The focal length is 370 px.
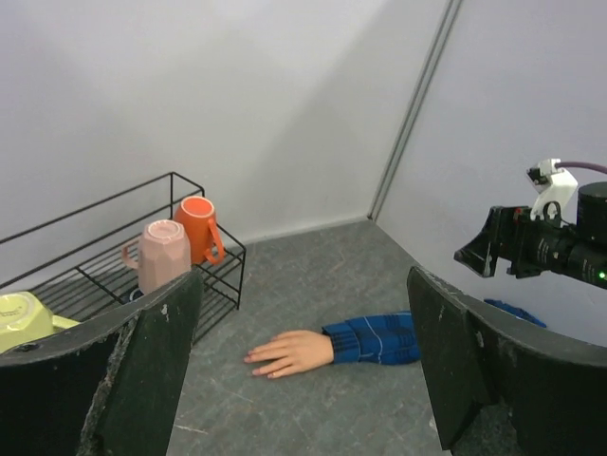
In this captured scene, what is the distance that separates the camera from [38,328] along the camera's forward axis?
1.343ft

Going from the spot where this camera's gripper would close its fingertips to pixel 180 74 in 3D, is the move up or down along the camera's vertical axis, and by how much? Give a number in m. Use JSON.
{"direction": "up", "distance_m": 0.300}

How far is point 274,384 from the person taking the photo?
0.68 meters

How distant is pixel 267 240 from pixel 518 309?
0.64 m

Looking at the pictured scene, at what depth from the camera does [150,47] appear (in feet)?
2.04

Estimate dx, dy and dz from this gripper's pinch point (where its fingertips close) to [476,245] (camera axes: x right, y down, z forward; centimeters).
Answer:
(24.5, 0.5, 38.8)

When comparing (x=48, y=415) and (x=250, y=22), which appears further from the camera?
(x=250, y=22)

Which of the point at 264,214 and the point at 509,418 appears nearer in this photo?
the point at 509,418

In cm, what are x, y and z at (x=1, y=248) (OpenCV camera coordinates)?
(-56.8, 3.5, 67.8)

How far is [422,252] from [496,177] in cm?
31.4

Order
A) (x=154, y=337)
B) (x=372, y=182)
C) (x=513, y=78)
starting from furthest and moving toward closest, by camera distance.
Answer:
(x=372, y=182)
(x=513, y=78)
(x=154, y=337)

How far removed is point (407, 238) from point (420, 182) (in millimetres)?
181

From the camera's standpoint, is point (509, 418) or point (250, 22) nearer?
point (509, 418)

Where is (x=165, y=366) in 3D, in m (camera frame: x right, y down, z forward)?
(-0.044, 0.042, 0.112)

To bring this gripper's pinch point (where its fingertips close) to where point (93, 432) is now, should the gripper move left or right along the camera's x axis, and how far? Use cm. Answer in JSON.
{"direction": "left", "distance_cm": 4.2}

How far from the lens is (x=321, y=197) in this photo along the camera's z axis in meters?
1.08

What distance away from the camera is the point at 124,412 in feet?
0.29

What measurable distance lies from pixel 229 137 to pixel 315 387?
0.54 meters

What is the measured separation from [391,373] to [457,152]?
1.934 ft

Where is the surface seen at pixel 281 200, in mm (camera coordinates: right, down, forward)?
(-75, -75, 995)

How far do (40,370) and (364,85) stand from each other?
3.154 feet

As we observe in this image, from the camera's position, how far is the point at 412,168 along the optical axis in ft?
3.61

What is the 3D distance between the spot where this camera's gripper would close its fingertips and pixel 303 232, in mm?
925

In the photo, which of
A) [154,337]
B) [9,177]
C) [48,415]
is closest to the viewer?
[48,415]

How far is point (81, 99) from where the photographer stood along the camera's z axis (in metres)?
0.61

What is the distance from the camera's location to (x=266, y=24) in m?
0.70

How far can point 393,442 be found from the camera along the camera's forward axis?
63.7 cm
